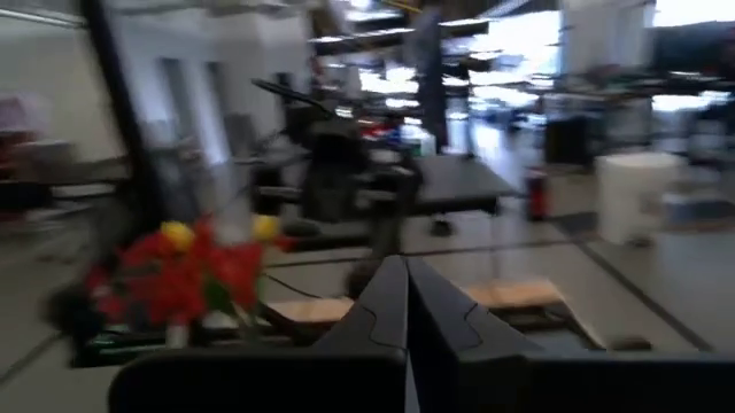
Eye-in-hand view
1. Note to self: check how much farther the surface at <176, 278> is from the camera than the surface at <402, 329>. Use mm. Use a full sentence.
Depth-wise, the surface at <176, 278> exceeds the surface at <402, 329> by 412 millimeters.
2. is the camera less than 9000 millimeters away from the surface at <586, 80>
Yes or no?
Yes
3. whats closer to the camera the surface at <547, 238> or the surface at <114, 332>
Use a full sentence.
Between the surface at <547, 238> and the surface at <114, 332>, the lens is nearest to the surface at <114, 332>.
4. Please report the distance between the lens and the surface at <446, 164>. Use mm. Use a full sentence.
Along the camera's viewing axis, the surface at <446, 164> is 1429 millimeters out.
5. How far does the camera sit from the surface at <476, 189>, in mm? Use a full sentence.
In this image, the depth of the surface at <476, 189> is roughly 1109 millimeters.
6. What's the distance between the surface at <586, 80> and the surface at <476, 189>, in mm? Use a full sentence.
The actual distance between the surface at <586, 80> and the surface at <476, 189> is close to 4150 millimeters.
